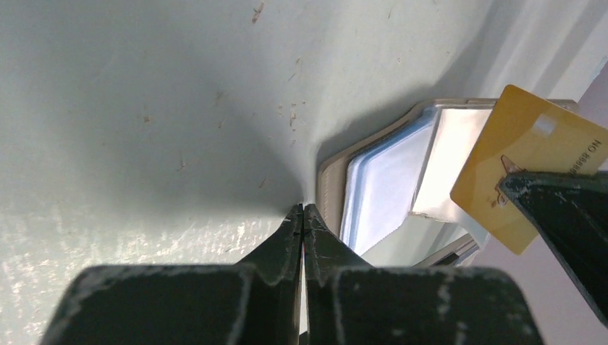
What's the distance from my viewpoint to the surface at 505,174? I need it in metres. A rough figure will do. Return JSON.
Answer: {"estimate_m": 0.17}
How far are the surface at 373,49 and the surface at 189,109 from each other? I need it in metres. A rough figure will do. Return JSON.
Answer: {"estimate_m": 0.08}
how about the surface at 373,49, is it farther than 0.3m from the camera
Return JSON.
Answer: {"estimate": false}
Find the depth of the surface at 541,277. I need it in metres. A rough figure will do. Return JSON.
Answer: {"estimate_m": 0.58}
